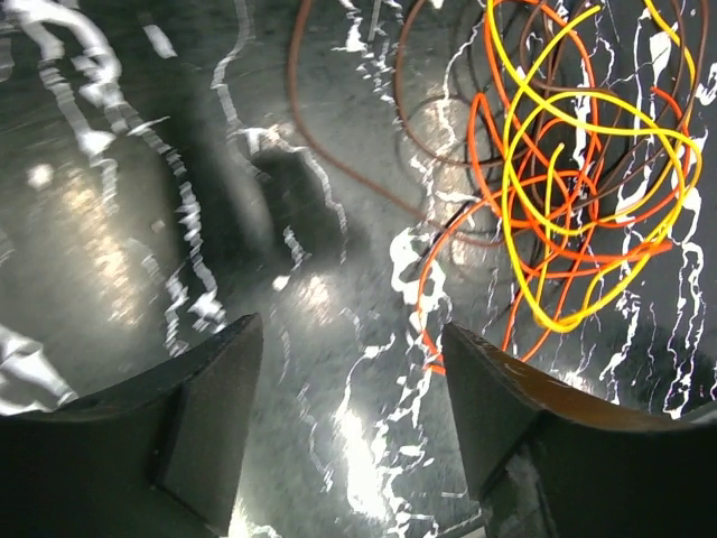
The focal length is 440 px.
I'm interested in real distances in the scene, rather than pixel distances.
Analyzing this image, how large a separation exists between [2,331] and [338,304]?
0.125m

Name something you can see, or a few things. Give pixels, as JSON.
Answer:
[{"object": "cables", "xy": [559, 191]}]

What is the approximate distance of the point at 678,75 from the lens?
0.707ft

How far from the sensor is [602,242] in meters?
0.236

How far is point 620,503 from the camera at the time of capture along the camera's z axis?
54 millimetres

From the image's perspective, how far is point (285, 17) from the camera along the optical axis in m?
0.151

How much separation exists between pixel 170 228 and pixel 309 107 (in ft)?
0.226

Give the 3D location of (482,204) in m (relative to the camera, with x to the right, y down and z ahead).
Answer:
(0.057, -0.032, 0.203)

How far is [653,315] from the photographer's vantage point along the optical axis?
0.271 meters

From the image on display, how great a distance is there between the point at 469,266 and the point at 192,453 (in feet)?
0.509

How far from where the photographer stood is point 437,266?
0.206 meters

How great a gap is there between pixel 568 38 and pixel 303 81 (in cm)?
12.1

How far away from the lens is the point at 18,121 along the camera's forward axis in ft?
0.448

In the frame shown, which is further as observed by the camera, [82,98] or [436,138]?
[436,138]

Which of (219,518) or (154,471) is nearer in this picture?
(154,471)

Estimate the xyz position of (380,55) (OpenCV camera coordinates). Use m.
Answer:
(0.008, -0.083, 0.166)

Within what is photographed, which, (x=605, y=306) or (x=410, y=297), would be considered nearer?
(x=410, y=297)

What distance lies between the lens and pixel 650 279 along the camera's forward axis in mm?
259
